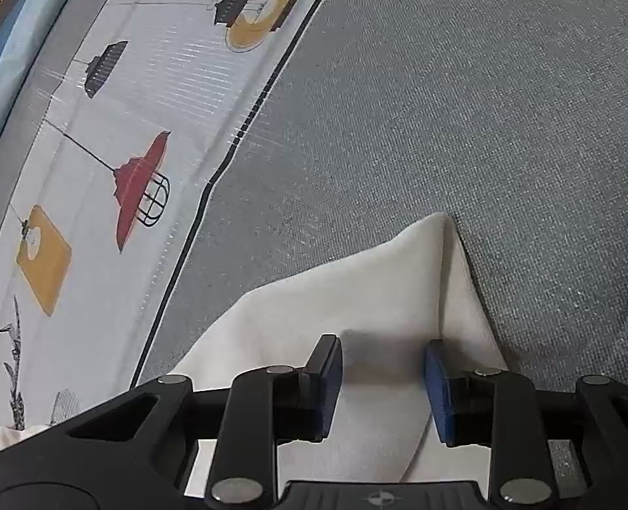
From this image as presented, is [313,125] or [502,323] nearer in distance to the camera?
[502,323]

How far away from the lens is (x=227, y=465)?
0.066 metres

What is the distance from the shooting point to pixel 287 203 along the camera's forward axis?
223 millimetres

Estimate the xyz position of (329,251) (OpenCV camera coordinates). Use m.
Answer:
(0.006, -0.001, 0.203)

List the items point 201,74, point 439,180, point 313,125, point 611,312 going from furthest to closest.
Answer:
1. point 201,74
2. point 313,125
3. point 439,180
4. point 611,312

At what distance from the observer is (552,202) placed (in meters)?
0.154

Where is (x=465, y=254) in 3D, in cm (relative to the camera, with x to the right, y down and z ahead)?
(5.3, 0.0, 16.6)

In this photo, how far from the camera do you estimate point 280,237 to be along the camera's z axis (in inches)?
8.68

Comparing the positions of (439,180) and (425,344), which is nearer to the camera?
(425,344)

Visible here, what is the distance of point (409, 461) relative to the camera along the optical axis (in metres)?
0.146

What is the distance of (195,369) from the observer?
19.6cm

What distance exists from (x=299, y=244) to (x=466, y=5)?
0.130 metres

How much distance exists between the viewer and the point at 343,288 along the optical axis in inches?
6.54

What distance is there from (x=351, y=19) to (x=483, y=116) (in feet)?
0.314

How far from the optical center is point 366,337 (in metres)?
0.158

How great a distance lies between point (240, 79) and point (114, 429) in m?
0.226

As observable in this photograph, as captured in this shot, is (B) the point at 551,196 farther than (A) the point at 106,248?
No

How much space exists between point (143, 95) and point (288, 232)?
18.6 cm

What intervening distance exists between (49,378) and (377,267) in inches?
11.55

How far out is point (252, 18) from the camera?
27.5 cm

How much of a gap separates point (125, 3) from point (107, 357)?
1.074ft

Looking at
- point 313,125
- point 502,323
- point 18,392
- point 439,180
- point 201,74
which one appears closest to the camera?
point 502,323

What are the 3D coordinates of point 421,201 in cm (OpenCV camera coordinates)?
(4.1, -2.0, 18.4)
